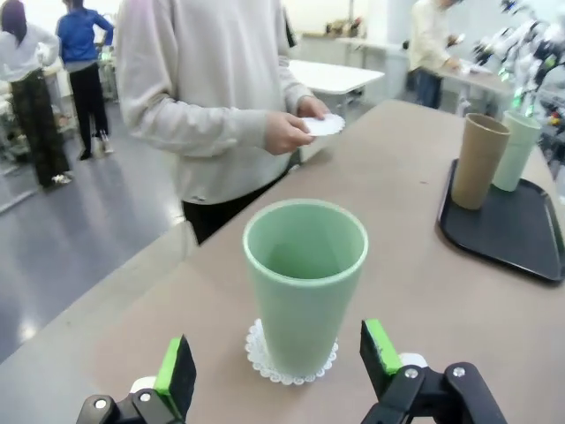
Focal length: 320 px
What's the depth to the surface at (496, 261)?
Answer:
The surface at (496, 261) sits about 40.4cm away.
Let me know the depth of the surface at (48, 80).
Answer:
The surface at (48, 80) sits about 292.0cm away.
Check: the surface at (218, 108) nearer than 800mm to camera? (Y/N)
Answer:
Y.
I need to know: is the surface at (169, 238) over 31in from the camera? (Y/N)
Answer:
Y.
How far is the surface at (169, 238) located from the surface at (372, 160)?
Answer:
145.2cm
